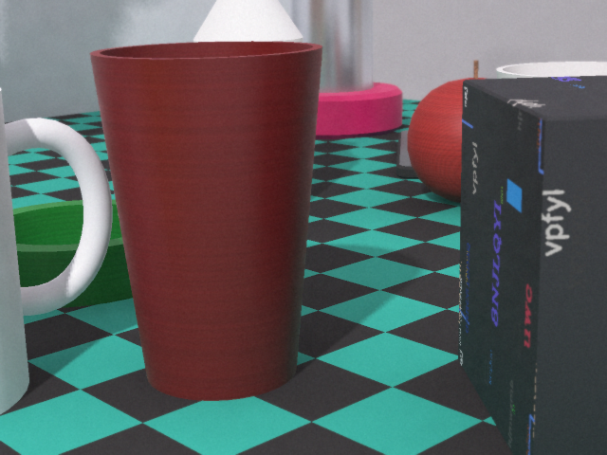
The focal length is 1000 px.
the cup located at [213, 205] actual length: 12.3 cm.
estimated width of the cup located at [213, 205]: 6.0 cm.
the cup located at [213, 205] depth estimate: 29.6 cm.
